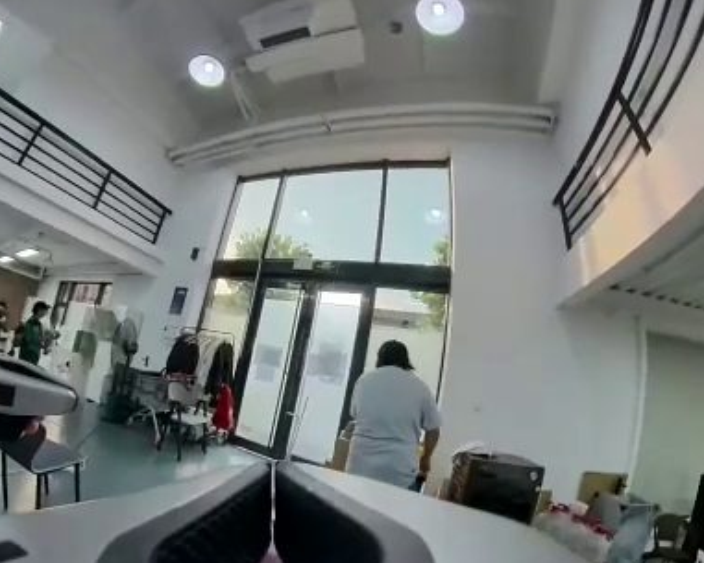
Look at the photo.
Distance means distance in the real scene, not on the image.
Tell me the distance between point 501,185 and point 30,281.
roughly 384.2 inches
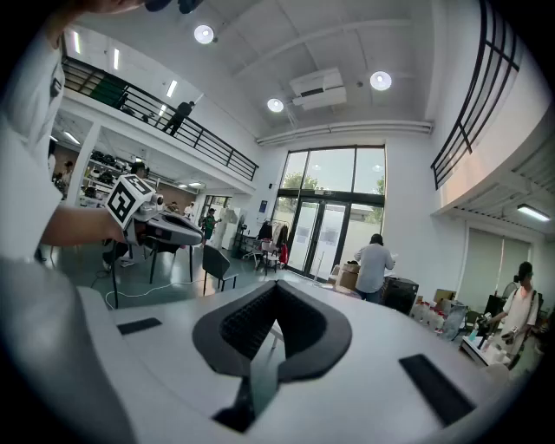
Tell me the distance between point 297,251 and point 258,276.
roughly 61.0 inches
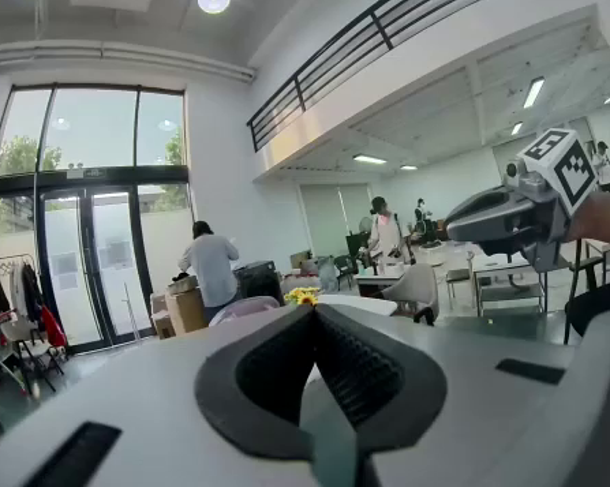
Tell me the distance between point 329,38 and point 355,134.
roughly 64.5 inches
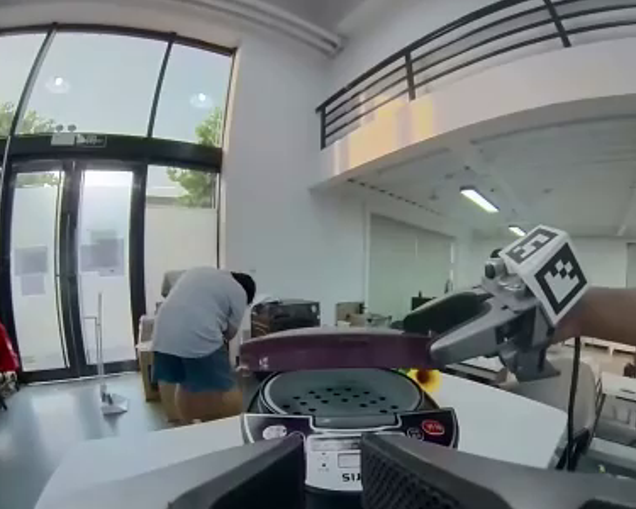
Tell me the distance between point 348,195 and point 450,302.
roughly 161.2 inches
